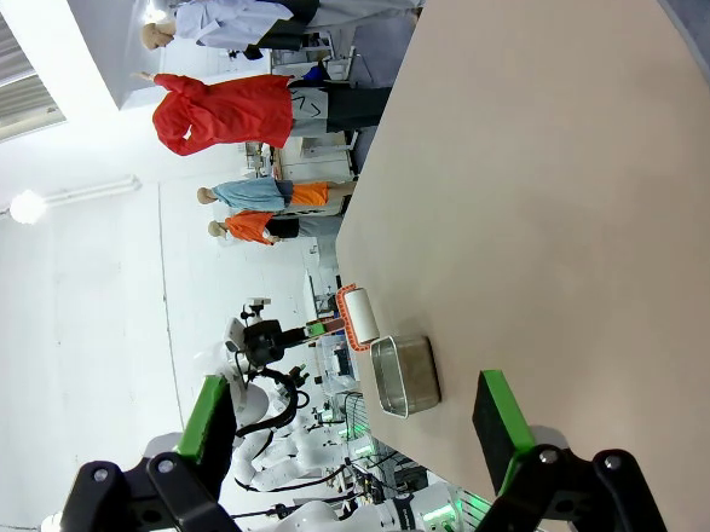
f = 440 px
Query: Give me the depth of the surface at (76, 321). Reply in plain English.
Result: Approximately 458.5 cm.
Query: From the camera's point of view, which is nearer: the surface at (267, 258) or the surface at (520, 57)? Reply in plain English.
Result: The surface at (520, 57) is nearer the lens.
Query: the surface at (610, 45) further from lens than the surface at (524, 85)
Result: no
Query: Tell me the distance from the camera to the surface at (385, 422). Reply in plain English.
Result: About 99.8 cm.
Query: How distant is the surface at (267, 258) from the surface at (76, 321)? Reply in plain English.
Result: I'd say 261.6 cm.
Query: Does the surface at (219, 289) lie beyond 960 cm of the camera?
Result: no
Query: how far away is the surface at (610, 45) from the surface at (524, 85)
Reply in plain English.
Result: It comes to 10.3 cm.
